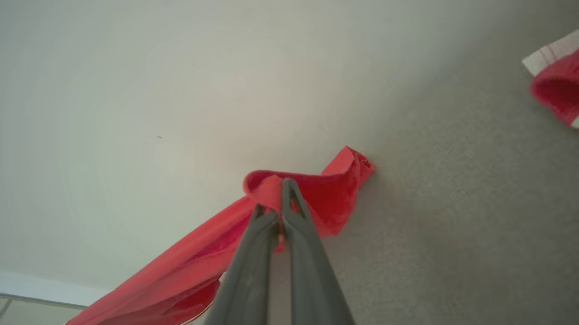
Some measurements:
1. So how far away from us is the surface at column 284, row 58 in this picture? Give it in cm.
27.5 cm
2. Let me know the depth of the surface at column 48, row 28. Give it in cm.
24.0 cm
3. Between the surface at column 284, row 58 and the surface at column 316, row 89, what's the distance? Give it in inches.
2.4 in
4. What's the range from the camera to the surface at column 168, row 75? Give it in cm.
28.5 cm
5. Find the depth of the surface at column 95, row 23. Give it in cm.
24.0 cm
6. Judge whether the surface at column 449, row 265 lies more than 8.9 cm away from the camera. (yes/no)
Yes
